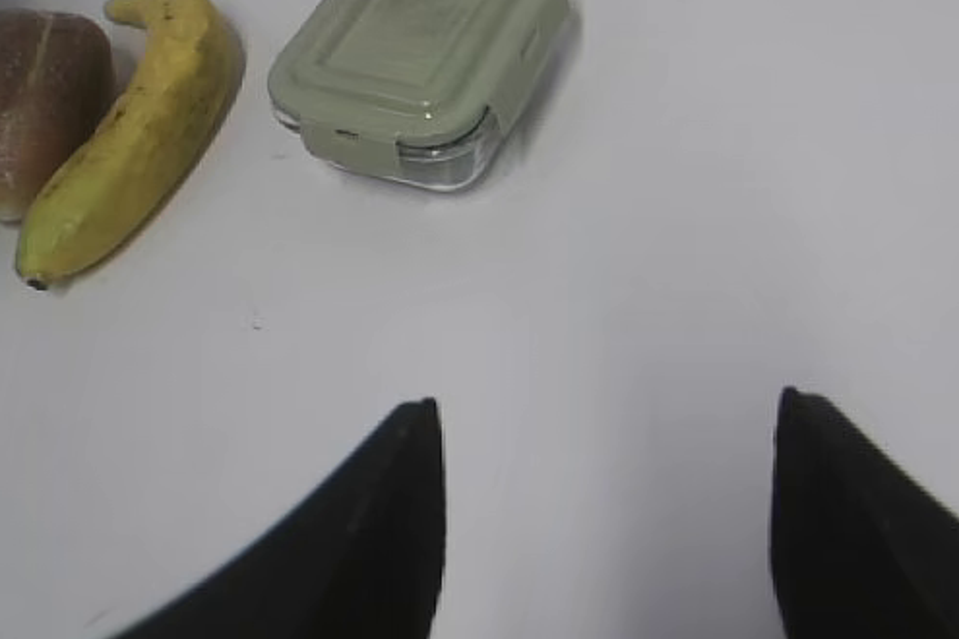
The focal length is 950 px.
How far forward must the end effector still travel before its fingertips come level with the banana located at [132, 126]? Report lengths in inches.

12.7 inches

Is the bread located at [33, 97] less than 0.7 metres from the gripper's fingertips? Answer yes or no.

yes

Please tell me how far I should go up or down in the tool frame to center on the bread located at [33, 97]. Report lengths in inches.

down 1.4 inches

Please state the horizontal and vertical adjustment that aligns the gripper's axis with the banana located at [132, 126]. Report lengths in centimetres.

left 20.5 centimetres and down 4.8 centimetres

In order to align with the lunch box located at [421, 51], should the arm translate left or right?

left

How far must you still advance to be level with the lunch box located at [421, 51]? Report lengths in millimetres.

317 millimetres

